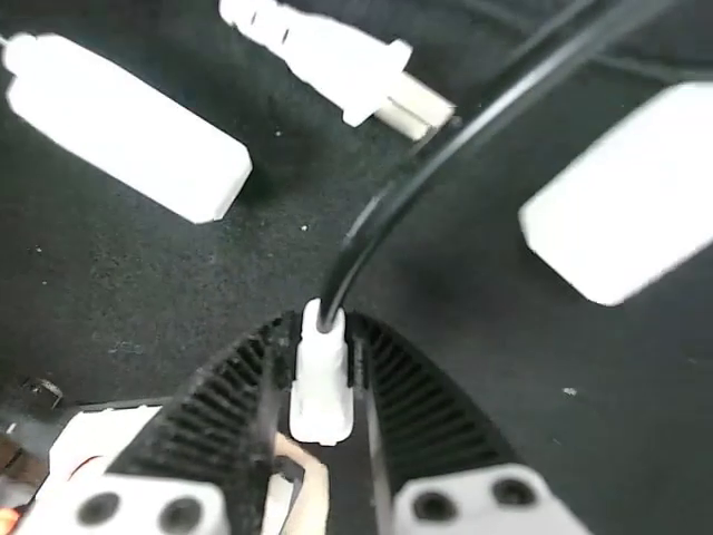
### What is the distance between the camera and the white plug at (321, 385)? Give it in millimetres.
118 mm

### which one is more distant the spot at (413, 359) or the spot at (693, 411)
The spot at (693, 411)

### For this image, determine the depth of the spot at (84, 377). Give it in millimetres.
193 mm

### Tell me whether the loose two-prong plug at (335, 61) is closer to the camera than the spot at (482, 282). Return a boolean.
True

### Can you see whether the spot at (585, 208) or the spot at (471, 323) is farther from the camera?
The spot at (471, 323)

